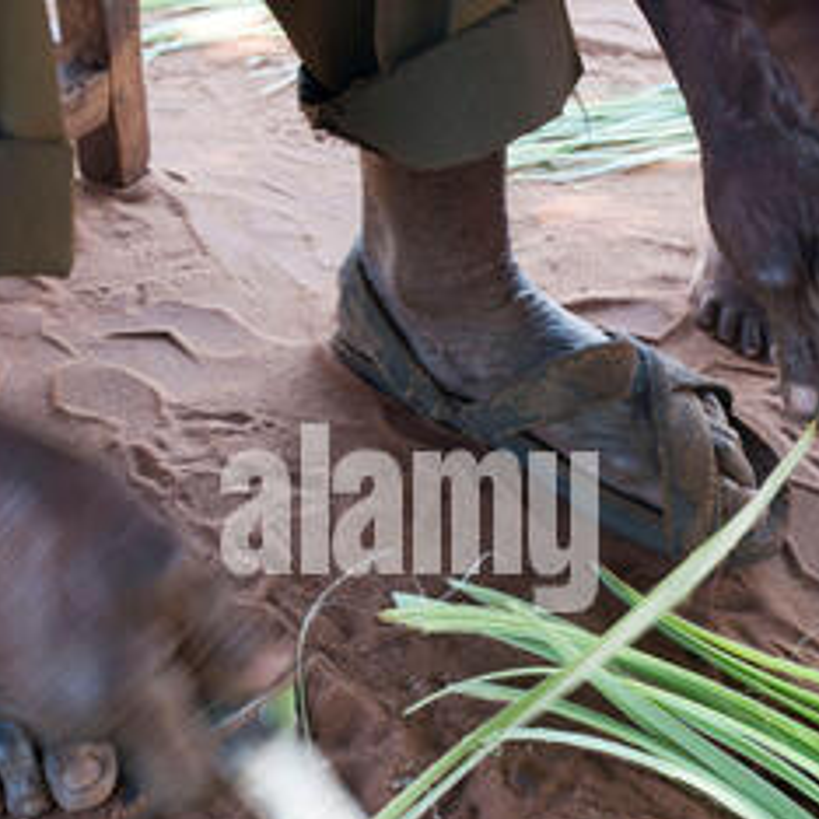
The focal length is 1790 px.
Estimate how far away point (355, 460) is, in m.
0.984
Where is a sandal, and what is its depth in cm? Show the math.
Pixel: (572, 400)
Edges: (341, 320), (785, 509)
Size in pixels = √((785 - 341)² + (509 - 320)²) = 483 px
Actual size ≈ 25.0 cm
Distance = focal length × actual size / size in pixels = 1790 × 25.0 / 483 = 92.7 cm
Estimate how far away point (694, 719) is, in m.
0.808
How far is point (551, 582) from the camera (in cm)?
90.6
